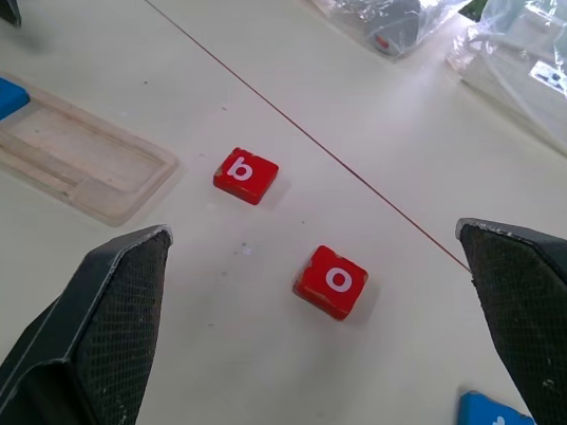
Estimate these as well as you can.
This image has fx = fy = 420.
From the camera's viewpoint, the closer of point (98, 170) and point (326, 41) is point (98, 170).
Relative to the camera, point (566, 408) sits at a depth of 68 millimeters.
The depth of point (46, 159) is 230 millimeters.
In camera coordinates, point (3, 186) has a depth of 212 millimeters.
Of point (558, 321) and point (306, 329), the shallower in depth is point (558, 321).
